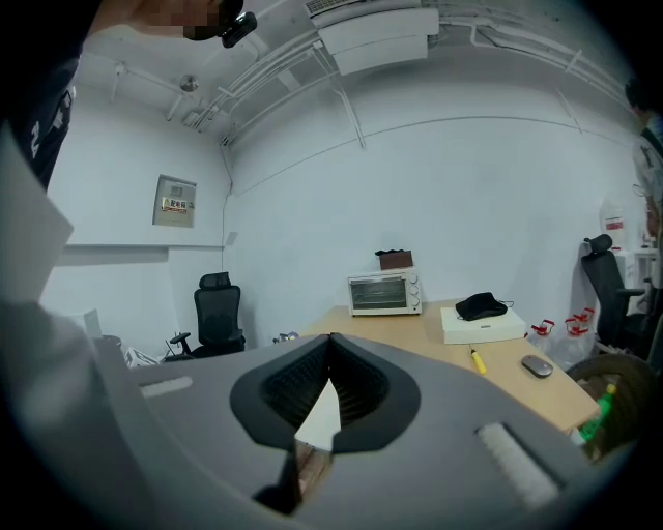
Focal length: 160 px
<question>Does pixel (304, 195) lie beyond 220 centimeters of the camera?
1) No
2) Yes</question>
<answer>1</answer>
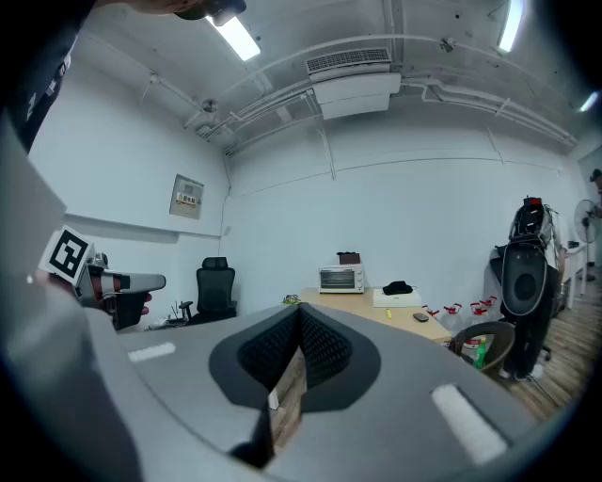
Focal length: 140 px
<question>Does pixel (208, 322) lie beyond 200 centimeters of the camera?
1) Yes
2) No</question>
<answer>2</answer>
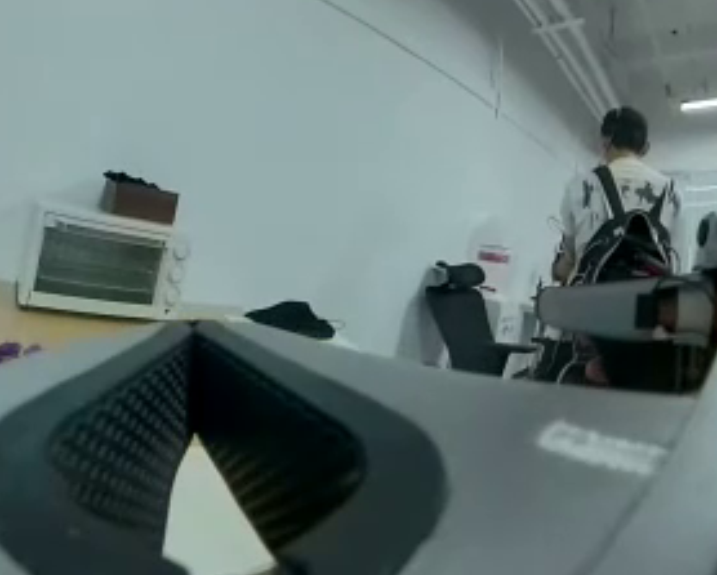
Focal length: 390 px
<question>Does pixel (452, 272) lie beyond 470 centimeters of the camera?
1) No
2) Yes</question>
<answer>1</answer>
